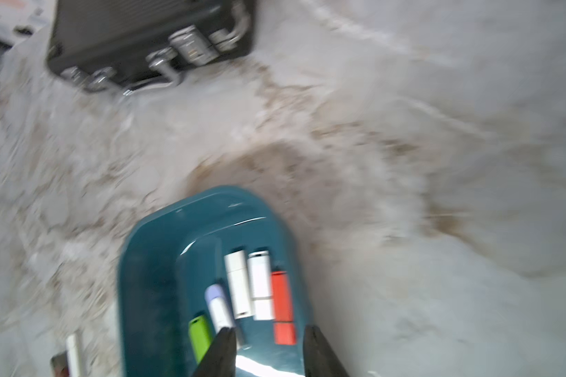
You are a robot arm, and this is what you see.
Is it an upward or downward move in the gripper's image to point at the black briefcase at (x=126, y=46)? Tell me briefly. Camera frame says up.
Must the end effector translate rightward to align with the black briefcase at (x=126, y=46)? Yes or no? No.
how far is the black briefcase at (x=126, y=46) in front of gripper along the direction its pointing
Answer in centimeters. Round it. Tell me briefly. 23 cm more.
